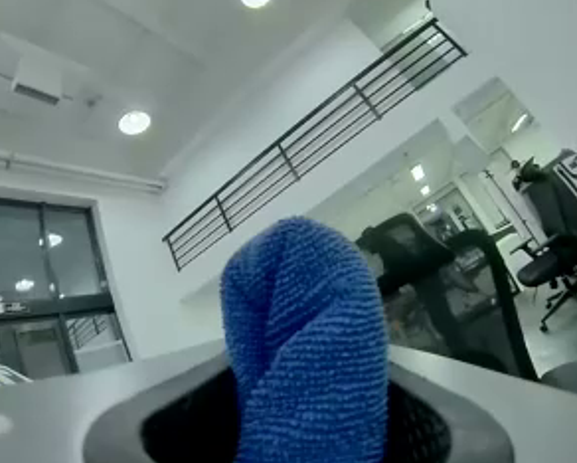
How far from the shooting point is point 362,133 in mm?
3847

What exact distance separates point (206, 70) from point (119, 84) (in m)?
1.540

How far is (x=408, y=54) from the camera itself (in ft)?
11.973

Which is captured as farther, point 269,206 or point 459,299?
point 269,206

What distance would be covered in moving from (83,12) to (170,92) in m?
2.013

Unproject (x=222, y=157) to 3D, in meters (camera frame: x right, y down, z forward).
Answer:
(-1.197, -1.312, 5.156)

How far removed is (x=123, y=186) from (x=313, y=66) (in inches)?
167.52

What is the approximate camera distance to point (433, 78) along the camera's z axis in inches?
131.94

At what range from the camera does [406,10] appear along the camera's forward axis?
480.5cm

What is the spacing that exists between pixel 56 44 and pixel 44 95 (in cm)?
111.6

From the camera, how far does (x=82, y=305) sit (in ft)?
13.516

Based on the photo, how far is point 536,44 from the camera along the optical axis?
1822 millimetres

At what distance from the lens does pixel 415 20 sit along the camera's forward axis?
16.271 ft

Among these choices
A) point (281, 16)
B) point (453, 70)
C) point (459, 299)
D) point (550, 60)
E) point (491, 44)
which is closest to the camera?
point (459, 299)

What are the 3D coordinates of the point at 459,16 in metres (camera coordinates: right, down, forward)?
(2.068, -2.553, 2.703)

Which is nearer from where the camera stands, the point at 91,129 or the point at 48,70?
the point at 48,70

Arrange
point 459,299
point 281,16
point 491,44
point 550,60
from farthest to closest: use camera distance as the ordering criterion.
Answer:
point 281,16, point 491,44, point 550,60, point 459,299

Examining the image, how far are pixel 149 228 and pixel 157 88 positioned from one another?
267.4 cm

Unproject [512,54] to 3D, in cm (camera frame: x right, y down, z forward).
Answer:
(233.8, -178.5, 227.4)

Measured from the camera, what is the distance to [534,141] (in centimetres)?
535.2

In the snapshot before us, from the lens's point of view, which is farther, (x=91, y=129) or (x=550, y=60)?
(x=91, y=129)

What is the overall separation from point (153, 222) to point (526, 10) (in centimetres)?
651.0

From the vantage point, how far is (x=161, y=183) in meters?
5.938
